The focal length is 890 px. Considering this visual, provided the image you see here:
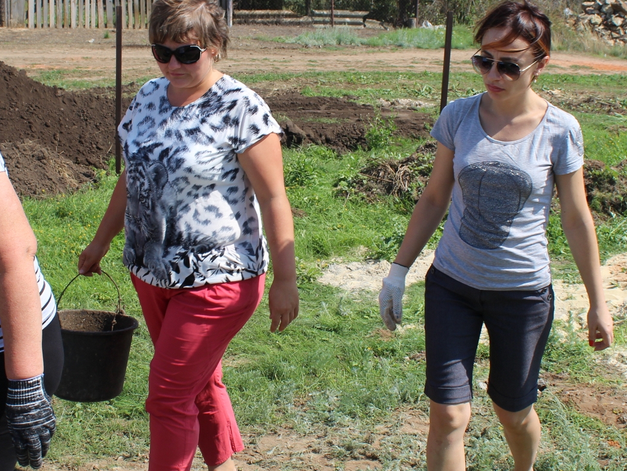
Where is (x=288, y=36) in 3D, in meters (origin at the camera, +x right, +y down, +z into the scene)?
(-0.68, -5.31, 23.67)

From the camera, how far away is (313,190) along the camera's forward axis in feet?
27.1

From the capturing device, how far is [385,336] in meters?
5.21

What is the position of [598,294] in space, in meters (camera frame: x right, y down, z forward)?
(0.93, 0.19, 2.97)

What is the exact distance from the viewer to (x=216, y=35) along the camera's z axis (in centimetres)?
289

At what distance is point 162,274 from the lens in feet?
9.35

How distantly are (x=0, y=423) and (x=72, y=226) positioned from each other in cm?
495

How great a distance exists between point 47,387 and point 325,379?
8.00 ft

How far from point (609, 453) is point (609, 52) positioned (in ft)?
70.3

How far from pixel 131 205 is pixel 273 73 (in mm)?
13938

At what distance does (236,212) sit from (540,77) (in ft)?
50.6

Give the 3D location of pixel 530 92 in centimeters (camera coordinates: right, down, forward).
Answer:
(72, -47, 299)

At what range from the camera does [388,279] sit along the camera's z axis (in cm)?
314

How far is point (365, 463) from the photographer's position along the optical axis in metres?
3.80

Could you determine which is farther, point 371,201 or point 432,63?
point 432,63

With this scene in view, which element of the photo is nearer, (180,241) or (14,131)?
(180,241)

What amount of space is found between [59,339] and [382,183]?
240 inches

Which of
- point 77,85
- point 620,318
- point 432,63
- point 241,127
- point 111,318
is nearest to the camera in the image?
point 241,127

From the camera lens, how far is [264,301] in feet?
19.1

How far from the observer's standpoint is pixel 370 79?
16.1 meters

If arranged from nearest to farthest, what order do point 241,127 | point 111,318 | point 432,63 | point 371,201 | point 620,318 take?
point 241,127 < point 111,318 < point 620,318 < point 371,201 < point 432,63

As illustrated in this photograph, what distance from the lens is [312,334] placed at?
5202mm
